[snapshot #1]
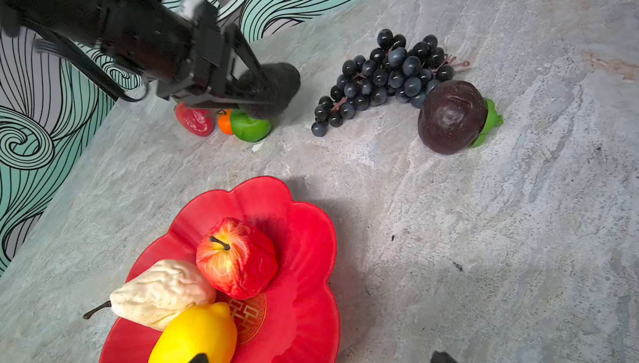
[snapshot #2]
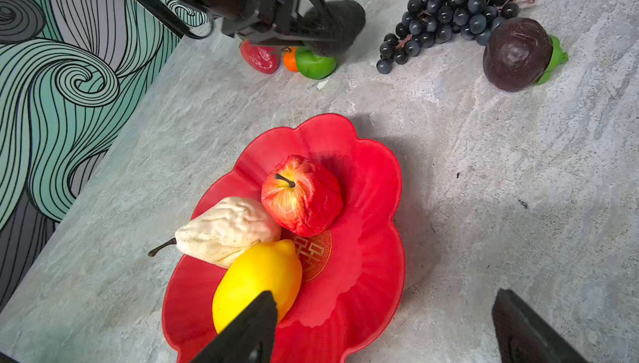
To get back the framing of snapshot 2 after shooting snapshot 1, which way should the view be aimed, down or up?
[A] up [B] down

[B]

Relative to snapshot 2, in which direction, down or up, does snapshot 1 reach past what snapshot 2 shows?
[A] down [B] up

[B]

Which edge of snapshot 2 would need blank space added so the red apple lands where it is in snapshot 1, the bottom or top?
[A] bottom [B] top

[B]

